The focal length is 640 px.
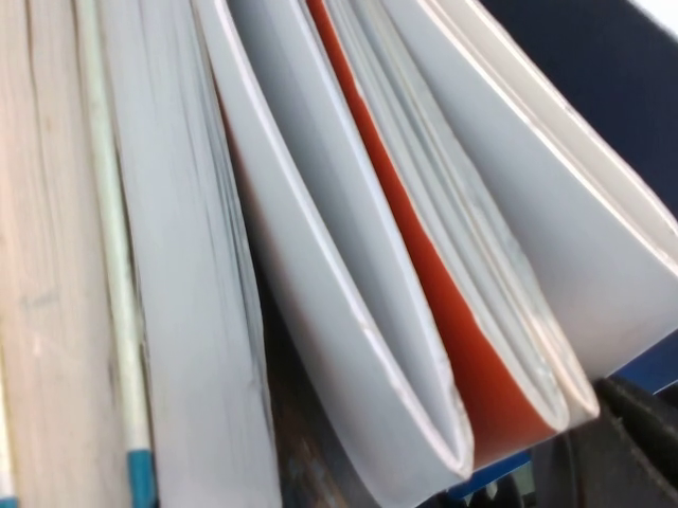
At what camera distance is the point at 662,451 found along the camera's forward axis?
0.295ft

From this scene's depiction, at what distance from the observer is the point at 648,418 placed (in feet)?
0.314

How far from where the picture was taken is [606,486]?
0.079 m

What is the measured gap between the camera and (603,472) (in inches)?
3.26

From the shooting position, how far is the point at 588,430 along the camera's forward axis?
9.2 cm
